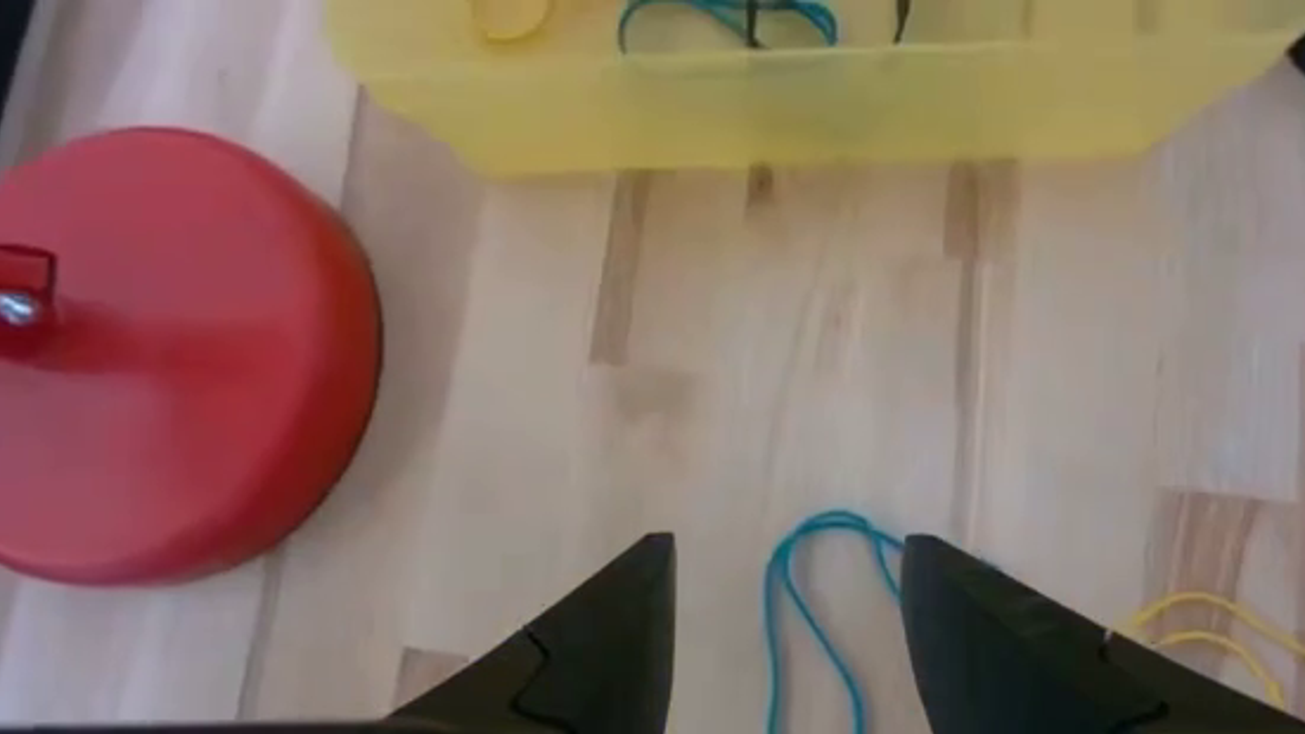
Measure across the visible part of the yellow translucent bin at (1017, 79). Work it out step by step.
Real size ~ 22.9 cm
Edges: (368, 87), (1232, 87)
Size in pixels = 1232 - 368 = 864 px
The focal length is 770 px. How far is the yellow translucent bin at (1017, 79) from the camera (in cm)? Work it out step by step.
Depth = focal length * real size / size in pixels = 770 * 22.9 / 864 = 20.4 cm
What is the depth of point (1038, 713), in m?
0.069
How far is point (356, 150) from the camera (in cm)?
26.2
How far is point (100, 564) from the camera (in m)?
0.215
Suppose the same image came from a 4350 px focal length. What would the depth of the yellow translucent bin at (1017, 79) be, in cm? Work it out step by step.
Depth = focal length * real size / size in pixels = 4350 * 22.9 / 864 = 115.3 cm
